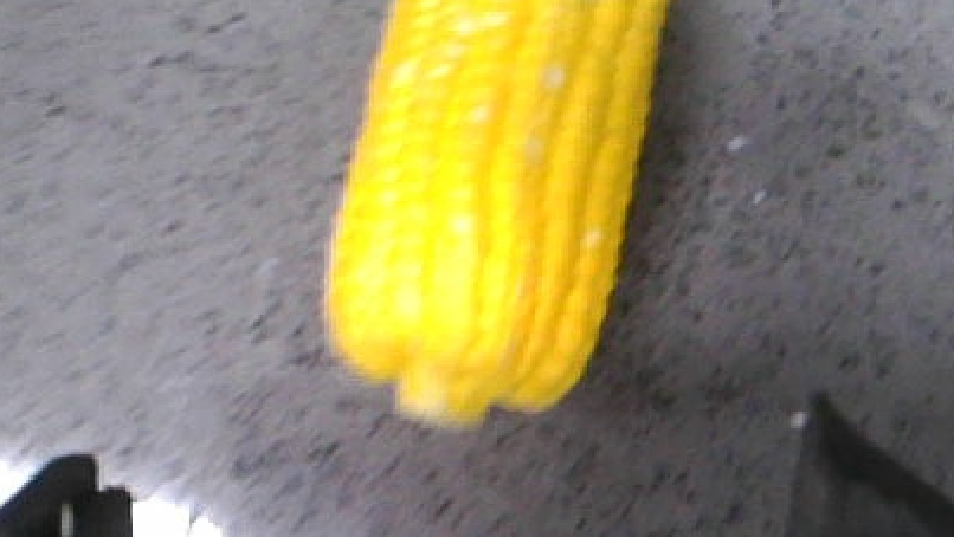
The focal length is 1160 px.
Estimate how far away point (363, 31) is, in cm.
24.4
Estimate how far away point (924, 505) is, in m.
0.10
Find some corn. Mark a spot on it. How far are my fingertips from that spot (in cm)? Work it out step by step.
Where the fingertips would meet: at (462, 531), depth ≈ 11.7 cm
Corn: at (479, 225), depth ≈ 19.1 cm
Ahead = object depth - fingertip depth = 19.1 - 11.7 = 7.4 cm
Right of the fingertips ≈ 0.5 cm
Down from the fingertips ≈ -3.0 cm
Distance = √(ahead² + right² + down²) = √(7.4² + 0.5² + (-3.0)²) = 8.0 cm
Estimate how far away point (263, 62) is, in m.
0.24
